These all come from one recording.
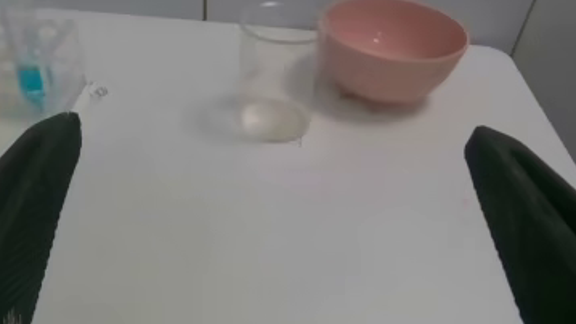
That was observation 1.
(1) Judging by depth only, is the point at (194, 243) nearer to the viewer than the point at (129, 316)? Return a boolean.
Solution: false
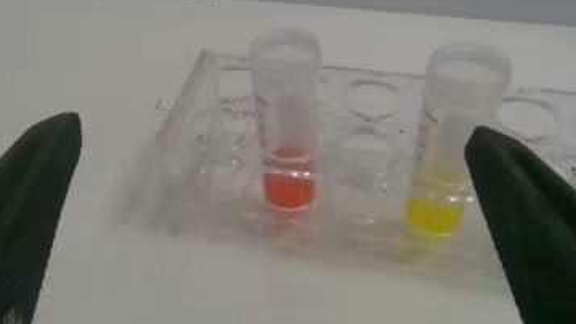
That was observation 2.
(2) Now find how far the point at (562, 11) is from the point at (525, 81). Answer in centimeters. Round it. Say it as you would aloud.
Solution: eight centimetres
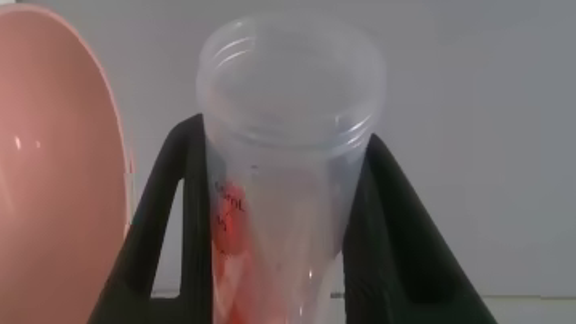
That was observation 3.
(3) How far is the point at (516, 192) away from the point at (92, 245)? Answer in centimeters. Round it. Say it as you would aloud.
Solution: twenty-six centimetres
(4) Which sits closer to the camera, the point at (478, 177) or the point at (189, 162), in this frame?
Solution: the point at (189, 162)
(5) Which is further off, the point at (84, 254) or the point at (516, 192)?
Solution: the point at (516, 192)
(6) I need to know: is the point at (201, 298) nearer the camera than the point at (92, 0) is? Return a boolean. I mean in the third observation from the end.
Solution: true
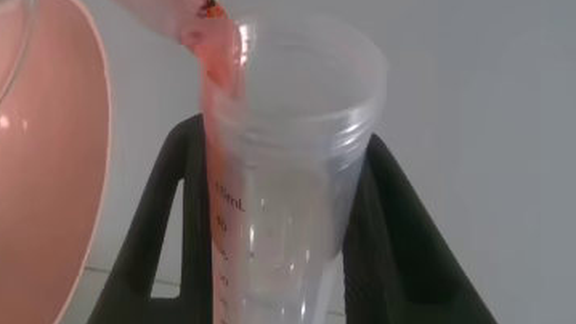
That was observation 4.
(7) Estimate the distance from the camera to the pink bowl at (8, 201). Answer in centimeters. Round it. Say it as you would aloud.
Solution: twenty-four centimetres
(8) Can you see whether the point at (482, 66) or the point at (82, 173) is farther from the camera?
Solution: the point at (482, 66)
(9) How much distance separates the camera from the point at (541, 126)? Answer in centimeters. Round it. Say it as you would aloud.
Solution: thirty-one centimetres
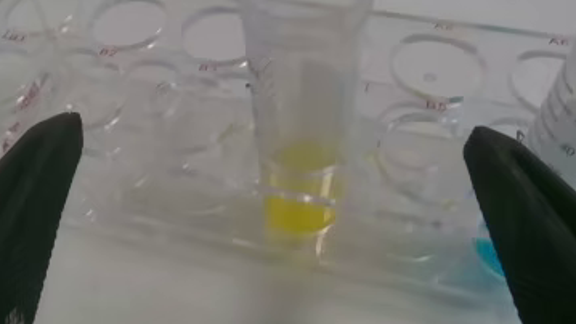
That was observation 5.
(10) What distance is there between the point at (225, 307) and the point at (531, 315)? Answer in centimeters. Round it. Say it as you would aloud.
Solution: thirteen centimetres
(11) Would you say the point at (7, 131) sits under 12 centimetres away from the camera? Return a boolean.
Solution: false
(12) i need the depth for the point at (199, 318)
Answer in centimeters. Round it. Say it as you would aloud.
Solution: twenty centimetres
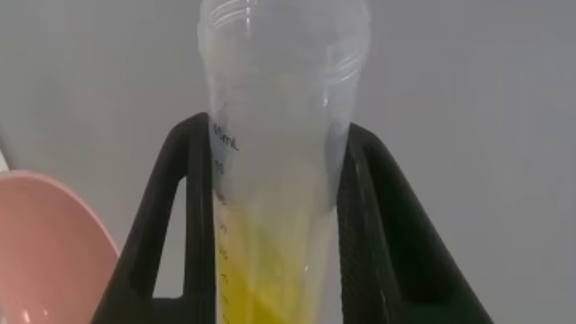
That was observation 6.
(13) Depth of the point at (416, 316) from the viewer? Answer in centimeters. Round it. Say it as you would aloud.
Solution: eight centimetres
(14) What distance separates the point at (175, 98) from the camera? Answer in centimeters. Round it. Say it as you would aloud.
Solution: twenty-nine centimetres
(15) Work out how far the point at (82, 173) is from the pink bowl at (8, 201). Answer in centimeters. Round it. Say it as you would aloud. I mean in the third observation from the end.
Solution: four centimetres
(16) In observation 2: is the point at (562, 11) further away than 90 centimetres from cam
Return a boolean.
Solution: false
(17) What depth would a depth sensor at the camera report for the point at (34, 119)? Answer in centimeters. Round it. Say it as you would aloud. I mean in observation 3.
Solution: twenty-five centimetres
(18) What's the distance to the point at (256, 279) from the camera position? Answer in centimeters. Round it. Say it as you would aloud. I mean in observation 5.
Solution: twenty-one centimetres
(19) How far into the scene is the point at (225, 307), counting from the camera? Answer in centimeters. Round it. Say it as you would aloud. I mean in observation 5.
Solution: twenty centimetres
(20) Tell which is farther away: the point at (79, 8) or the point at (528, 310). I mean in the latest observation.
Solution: the point at (528, 310)
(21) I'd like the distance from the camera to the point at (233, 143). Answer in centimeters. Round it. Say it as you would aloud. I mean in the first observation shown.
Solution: forty-eight centimetres
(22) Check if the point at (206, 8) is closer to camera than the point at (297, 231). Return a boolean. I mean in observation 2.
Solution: false
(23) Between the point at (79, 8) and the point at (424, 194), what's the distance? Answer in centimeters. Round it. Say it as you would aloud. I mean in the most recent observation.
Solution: twenty-two centimetres
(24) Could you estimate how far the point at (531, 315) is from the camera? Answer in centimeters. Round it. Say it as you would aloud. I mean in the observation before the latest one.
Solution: ten centimetres
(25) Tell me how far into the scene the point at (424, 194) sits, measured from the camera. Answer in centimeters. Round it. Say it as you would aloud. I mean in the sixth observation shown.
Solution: thirty-one centimetres
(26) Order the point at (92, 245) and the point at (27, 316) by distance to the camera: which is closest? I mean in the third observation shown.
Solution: the point at (27, 316)
